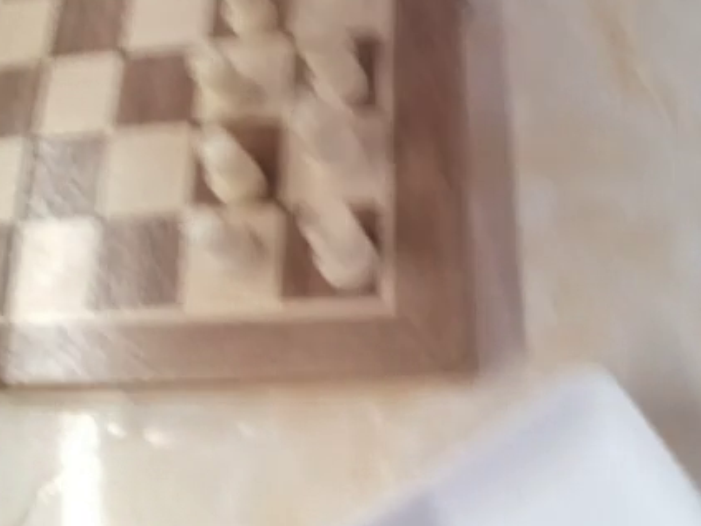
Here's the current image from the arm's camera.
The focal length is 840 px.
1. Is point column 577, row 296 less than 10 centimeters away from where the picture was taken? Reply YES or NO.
NO.
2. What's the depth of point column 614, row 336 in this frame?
24.9 centimeters.
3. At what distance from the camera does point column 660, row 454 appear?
21.0 centimeters.
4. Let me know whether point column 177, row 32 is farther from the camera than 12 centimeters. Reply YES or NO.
YES.
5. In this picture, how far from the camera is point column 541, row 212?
26.5 centimeters.
